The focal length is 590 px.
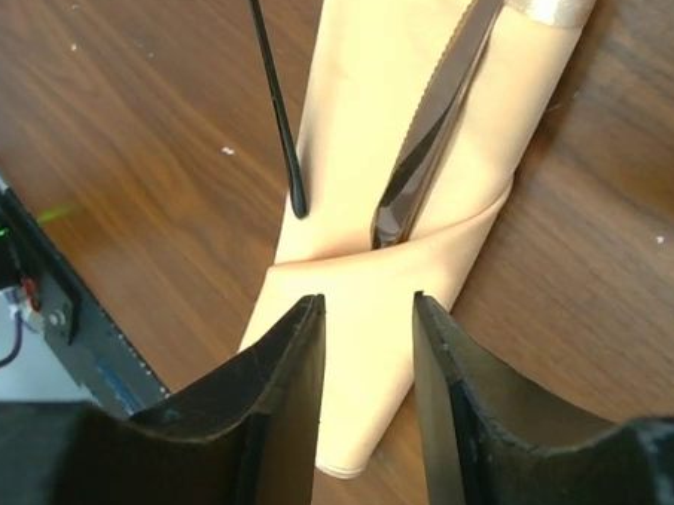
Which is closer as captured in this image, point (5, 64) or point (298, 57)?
point (298, 57)

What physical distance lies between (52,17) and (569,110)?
341 millimetres

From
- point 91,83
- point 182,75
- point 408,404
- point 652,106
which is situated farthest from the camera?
point 91,83

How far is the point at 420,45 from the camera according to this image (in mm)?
196

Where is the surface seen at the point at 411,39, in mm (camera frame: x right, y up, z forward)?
(25, 73, 197)

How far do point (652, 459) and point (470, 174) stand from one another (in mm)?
170

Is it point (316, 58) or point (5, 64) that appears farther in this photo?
point (5, 64)

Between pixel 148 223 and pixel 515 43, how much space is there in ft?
0.930

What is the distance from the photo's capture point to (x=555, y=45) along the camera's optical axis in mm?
162

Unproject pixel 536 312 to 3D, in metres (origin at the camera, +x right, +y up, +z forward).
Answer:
(0.074, -0.022, 0.215)

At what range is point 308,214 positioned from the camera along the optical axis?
25.7 centimetres

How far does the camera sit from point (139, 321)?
44.7 centimetres

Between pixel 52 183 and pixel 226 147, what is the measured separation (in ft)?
0.763

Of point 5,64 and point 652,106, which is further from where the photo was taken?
point 5,64

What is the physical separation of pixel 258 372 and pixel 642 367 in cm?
15.4

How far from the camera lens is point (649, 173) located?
0.561ft

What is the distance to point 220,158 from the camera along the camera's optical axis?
31.1 centimetres

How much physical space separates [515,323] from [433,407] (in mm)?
140

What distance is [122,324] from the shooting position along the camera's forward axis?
1.536ft

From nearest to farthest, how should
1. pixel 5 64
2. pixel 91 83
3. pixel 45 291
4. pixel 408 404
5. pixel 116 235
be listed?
pixel 408 404 → pixel 91 83 → pixel 116 235 → pixel 5 64 → pixel 45 291

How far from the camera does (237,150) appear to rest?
0.985 feet

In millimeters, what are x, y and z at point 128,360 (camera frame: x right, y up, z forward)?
(-165, -86, 478)

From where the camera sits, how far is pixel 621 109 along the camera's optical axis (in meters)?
0.170
